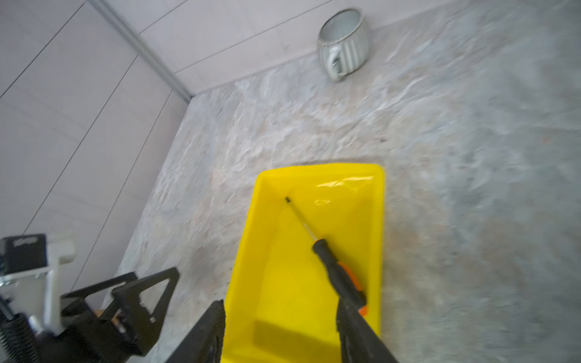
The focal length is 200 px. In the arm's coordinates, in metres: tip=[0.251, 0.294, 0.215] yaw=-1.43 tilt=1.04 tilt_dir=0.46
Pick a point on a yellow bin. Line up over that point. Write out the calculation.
Yellow bin: pixel (248, 252)
Going straight down, the gripper lands at: (360, 305)
Offset right in the picture: about -0.139 m
Offset up in the picture: about 0.061 m
Picture right, in the arm's axes = (cos(yaw), sin(yaw)) = (cos(-1.43), sin(-1.43)) = (0.140, -0.990)
Picture up, in the arm's axes = (-sin(yaw), cos(yaw)) = (0.990, 0.140)
Move = offset right * picture right + offset up * picture up = -0.139 * (0.140, -0.990) + 0.061 * (0.990, 0.140) = (0.041, 0.146) m
New position = tip + move = (0.251, 0.294) + (0.041, 0.146) = (0.292, 0.440) m
Distance to move = sqrt(0.041^2 + 0.146^2) = 0.152 m
Lined up before moving (within 0.02 m)? 0.152 >= 0.02, so no
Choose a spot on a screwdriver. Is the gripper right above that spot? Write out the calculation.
Screwdriver: pixel (336, 269)
Going straight down, the gripper lands at: (360, 305)
Offset right in the picture: about -0.023 m
Offset up in the picture: about 0.038 m
Picture right, in the arm's axes = (cos(yaw), sin(yaw)) = (cos(-1.43), sin(-1.43)) = (0.140, -0.990)
Picture up, in the arm's axes = (-sin(yaw), cos(yaw)) = (0.990, 0.140)
Move = offset right * picture right + offset up * picture up = -0.023 * (0.140, -0.990) + 0.038 * (0.990, 0.140) = (0.034, 0.028) m
New position = tip + move = (0.251, 0.294) + (0.034, 0.028) = (0.285, 0.322) m
Distance to move = sqrt(0.034^2 + 0.028^2) = 0.044 m
Lined up (within 0.02 m)? 0.044 >= 0.02, so no
